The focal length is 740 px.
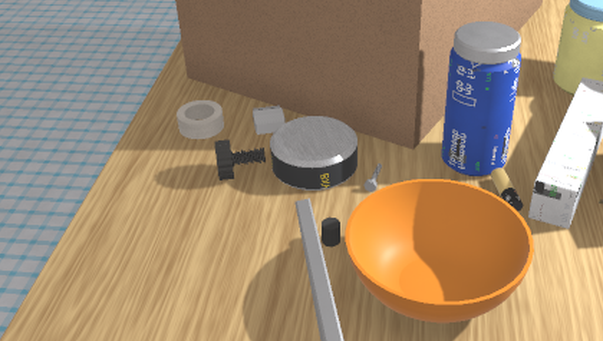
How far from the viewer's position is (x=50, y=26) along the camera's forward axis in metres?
2.720

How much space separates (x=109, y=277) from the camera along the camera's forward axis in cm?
62.0

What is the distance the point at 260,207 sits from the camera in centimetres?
68.4

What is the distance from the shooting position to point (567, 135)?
2.233 feet

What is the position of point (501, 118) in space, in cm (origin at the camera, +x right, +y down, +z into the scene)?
(18.2, -4.8, 66.3)

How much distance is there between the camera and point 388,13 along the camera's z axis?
67.5 cm

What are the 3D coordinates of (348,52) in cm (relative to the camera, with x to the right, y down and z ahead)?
(4.7, -11.7, 72.6)

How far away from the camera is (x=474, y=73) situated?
635mm

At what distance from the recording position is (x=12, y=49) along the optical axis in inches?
101.74

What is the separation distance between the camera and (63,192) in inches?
75.53

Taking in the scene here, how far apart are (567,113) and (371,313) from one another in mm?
297
